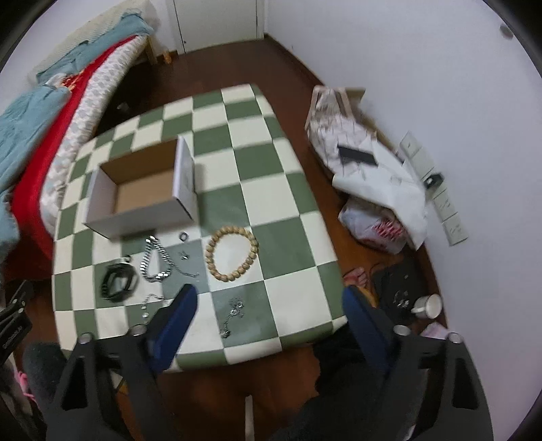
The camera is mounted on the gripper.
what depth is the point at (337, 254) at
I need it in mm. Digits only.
752

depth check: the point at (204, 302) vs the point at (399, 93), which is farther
point at (399, 93)

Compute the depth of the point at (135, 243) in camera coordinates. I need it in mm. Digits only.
295

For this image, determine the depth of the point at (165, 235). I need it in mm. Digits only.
301

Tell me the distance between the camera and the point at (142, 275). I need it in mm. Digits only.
277

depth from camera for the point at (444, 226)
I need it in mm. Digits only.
556

